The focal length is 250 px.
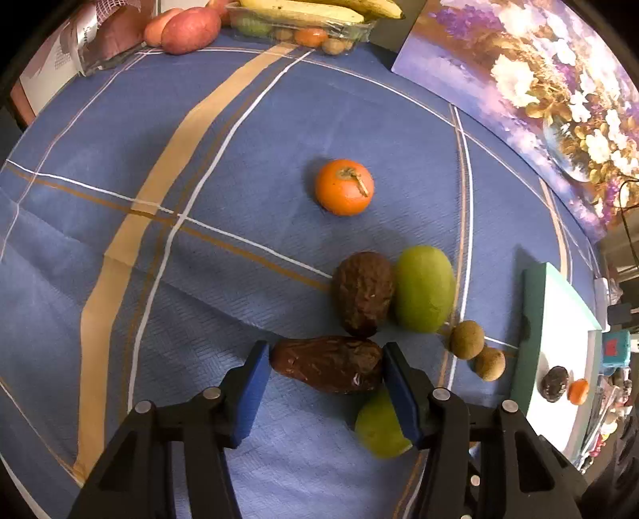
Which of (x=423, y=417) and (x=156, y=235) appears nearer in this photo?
(x=423, y=417)

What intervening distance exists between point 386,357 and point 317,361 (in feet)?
0.103

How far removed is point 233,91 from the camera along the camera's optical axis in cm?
15.5

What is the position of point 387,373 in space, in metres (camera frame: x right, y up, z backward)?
(0.029, -0.042, -0.102)

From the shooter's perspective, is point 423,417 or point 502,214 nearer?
point 423,417

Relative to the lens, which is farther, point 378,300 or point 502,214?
point 502,214

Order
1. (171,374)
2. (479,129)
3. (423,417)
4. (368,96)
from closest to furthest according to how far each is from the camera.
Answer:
(423,417) → (171,374) → (368,96) → (479,129)

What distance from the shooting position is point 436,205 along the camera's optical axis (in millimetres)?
172

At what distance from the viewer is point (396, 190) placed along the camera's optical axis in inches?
6.50

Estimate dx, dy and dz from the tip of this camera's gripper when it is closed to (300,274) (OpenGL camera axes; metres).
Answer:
(-0.012, 0.038, -0.006)

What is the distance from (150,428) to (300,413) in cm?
8.5

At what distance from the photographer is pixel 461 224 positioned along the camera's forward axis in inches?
6.85

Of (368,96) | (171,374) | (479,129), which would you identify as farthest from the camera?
(479,129)

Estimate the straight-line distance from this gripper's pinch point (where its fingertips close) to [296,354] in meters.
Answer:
0.024

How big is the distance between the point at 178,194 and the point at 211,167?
2.9 cm

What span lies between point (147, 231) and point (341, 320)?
12.6cm

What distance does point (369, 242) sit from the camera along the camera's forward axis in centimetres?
15.1

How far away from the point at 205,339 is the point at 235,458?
71 millimetres

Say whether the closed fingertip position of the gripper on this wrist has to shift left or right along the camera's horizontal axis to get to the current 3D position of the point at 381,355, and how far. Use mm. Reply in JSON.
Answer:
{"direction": "right", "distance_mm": 28}

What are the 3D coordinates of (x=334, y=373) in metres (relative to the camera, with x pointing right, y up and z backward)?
(0.005, -0.042, -0.105)

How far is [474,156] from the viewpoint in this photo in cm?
20.5

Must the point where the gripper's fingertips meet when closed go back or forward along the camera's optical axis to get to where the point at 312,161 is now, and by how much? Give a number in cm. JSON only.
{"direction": "forward", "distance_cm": 2.4}

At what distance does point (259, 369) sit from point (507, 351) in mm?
201

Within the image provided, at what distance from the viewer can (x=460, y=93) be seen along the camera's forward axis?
0.215m

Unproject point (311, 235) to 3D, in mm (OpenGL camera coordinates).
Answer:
(-7, 26, -143)

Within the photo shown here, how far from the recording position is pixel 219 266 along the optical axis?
12.7 centimetres

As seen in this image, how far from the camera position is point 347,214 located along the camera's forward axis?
0.142m
